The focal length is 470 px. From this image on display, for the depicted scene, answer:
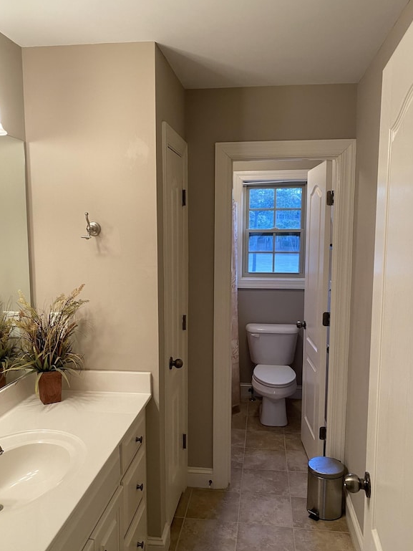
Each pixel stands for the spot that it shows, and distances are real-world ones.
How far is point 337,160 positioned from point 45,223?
5.46 ft

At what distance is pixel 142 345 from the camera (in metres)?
2.15

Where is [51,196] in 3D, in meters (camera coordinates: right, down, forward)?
(-0.72, -0.36, 2.15)

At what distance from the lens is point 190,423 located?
2949 mm

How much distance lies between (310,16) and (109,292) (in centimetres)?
141

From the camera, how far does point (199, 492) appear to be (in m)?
2.91

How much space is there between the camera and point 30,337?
6.55 feet

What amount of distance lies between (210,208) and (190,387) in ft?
3.68

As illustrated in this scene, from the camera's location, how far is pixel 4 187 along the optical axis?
198 centimetres

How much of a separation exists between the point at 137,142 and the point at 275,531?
215cm

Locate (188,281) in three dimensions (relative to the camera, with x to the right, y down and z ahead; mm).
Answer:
(-111, 36, 2866)

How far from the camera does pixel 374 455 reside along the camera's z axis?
1.22 metres

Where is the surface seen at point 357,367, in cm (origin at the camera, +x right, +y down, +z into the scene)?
(81, 50, 251)

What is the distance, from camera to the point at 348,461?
268cm

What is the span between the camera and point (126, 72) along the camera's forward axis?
205 centimetres

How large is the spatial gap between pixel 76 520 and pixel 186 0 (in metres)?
1.75

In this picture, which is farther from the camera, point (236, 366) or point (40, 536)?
point (236, 366)

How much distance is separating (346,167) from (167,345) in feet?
4.69

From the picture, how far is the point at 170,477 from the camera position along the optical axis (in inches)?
97.9

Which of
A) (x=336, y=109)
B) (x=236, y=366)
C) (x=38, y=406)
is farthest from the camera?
(x=236, y=366)

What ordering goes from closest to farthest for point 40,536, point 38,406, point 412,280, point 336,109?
point 412,280
point 40,536
point 38,406
point 336,109

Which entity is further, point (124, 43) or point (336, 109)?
point (336, 109)

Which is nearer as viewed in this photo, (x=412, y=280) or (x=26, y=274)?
(x=412, y=280)
